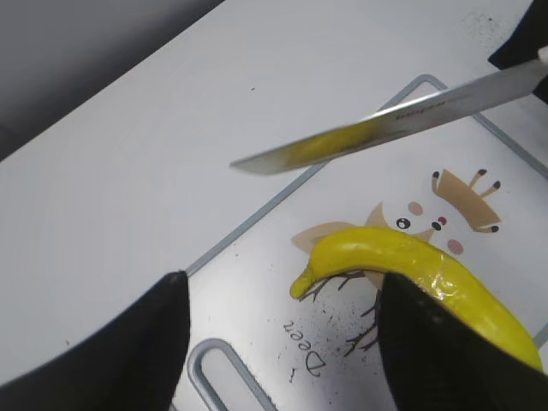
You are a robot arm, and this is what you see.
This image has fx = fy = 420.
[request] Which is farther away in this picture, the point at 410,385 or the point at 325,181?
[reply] The point at 325,181.
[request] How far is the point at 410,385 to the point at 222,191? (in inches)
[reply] 11.9 inches.
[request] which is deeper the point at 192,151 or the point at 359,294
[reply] The point at 192,151.
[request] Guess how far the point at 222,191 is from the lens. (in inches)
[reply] 15.1 inches.
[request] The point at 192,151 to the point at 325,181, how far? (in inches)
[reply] 5.1 inches.
